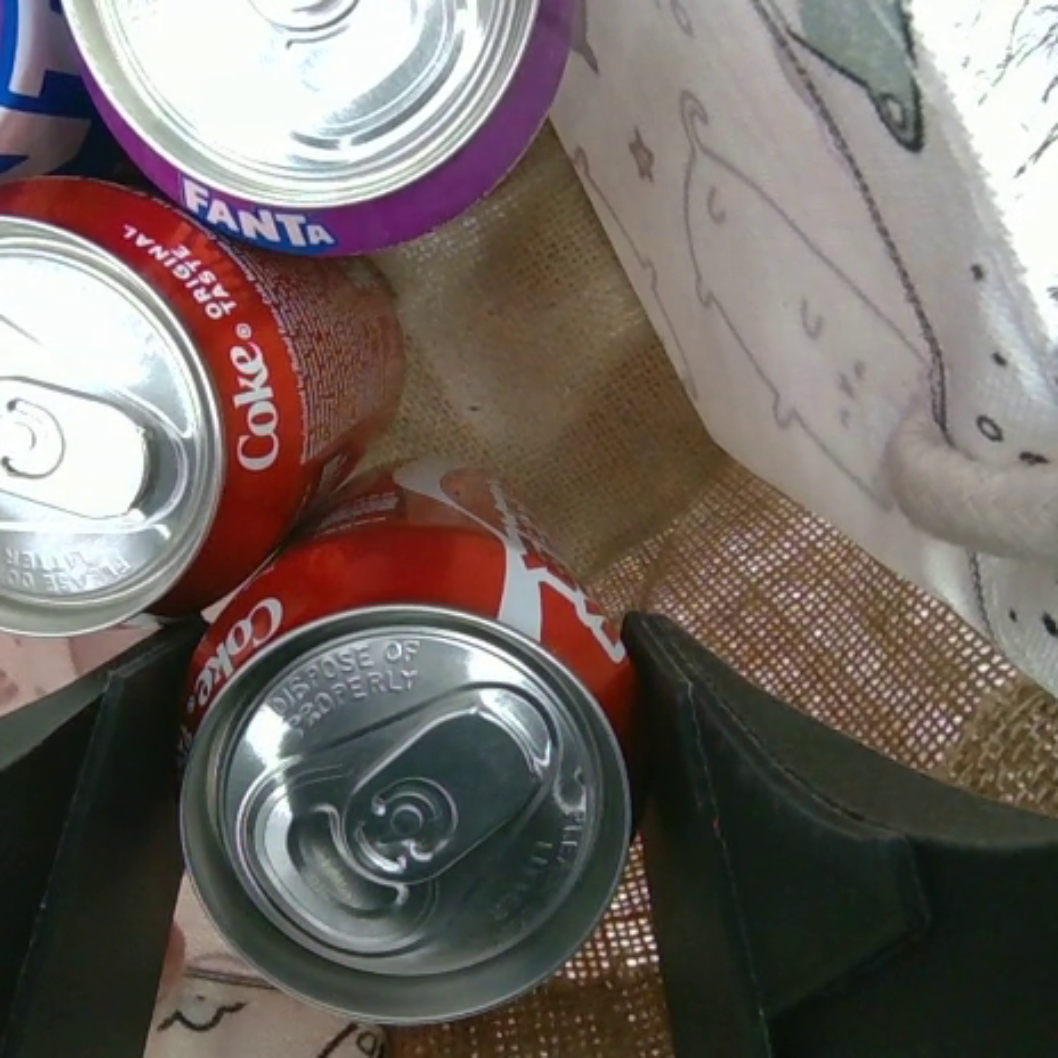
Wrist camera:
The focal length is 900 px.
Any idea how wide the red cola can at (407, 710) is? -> 6.1 cm
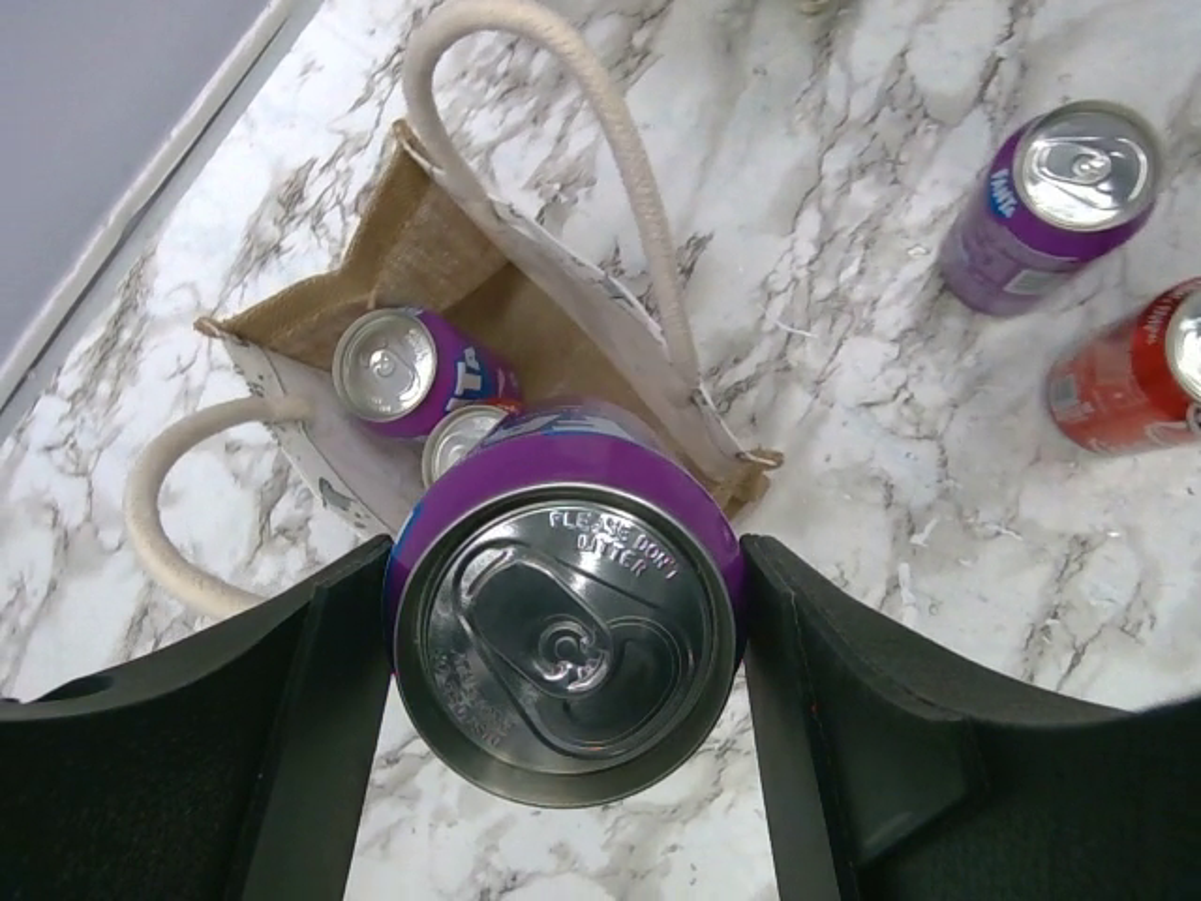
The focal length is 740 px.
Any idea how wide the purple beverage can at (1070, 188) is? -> 6.0 cm
